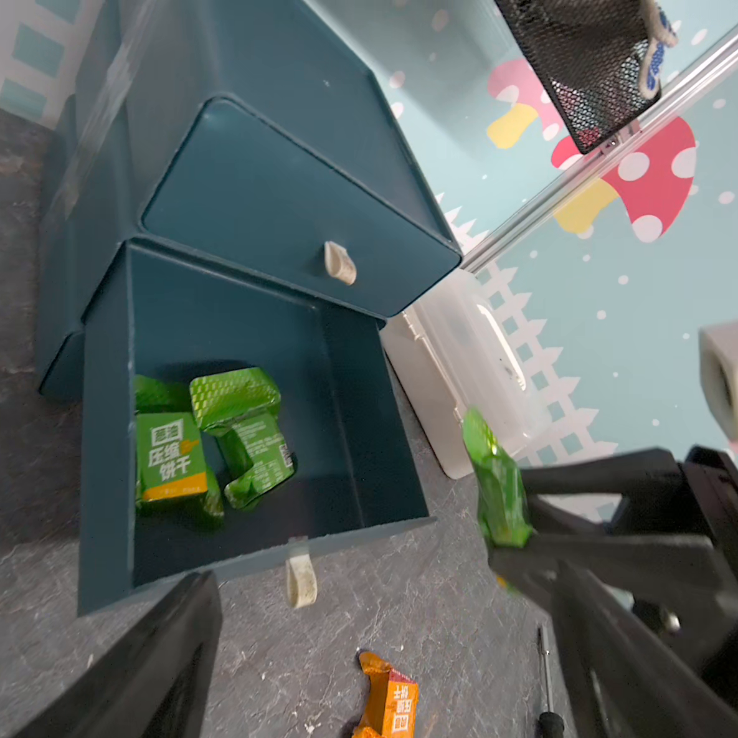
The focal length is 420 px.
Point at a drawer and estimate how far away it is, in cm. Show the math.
Position in the image: (184, 320)
Edges: (83, 433), (384, 360)
Size in the image = √((384 - 83)² + (433 - 360)²) = 310 px
Physical size ≈ 19.6 cm
Depth = focal length · physical size / size in the image = 420 · 19.6 / 310 = 26.6 cm
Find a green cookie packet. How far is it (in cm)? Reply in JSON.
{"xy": [234, 398], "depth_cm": 25.0}
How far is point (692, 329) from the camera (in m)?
0.66
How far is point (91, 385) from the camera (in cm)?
19.9
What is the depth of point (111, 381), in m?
0.18
